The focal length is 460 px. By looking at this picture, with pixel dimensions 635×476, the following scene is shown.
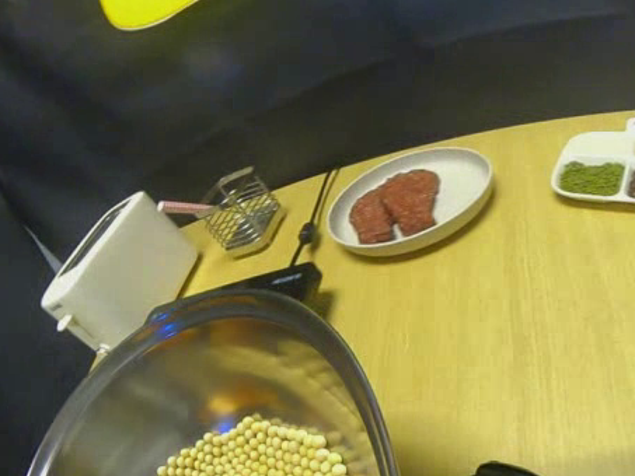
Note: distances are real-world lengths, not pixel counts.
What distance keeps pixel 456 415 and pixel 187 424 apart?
0.190 meters

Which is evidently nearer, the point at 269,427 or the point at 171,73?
the point at 269,427

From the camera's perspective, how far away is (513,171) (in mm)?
524

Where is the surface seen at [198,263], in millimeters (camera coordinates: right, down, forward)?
(-199, 37, 736)

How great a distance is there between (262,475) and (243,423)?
0.128ft

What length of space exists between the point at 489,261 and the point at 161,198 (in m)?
0.713

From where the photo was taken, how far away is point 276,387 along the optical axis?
0.215 m

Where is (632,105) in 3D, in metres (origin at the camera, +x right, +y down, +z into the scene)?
(0.435, -0.265, 0.542)

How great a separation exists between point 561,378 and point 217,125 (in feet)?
2.346

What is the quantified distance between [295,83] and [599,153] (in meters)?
0.469

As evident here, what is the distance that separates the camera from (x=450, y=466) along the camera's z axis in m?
0.254

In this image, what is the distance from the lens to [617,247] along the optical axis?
0.338 metres

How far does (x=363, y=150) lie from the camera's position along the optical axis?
0.746 metres

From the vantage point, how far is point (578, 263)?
34.6 cm

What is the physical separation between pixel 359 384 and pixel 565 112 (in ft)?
2.105

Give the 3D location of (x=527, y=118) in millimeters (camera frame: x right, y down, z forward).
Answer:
(297, -226, 625)

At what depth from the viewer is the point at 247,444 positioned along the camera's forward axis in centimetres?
22.2

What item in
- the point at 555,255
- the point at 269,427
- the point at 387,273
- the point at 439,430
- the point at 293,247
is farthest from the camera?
the point at 293,247

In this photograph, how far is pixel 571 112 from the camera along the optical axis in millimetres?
592

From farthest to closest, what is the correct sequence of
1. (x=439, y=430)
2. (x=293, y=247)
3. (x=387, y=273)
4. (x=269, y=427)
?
1. (x=293, y=247)
2. (x=387, y=273)
3. (x=439, y=430)
4. (x=269, y=427)

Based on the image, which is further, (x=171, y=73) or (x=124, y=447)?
(x=171, y=73)

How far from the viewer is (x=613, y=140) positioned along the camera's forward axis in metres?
0.459

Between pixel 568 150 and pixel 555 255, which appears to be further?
pixel 568 150
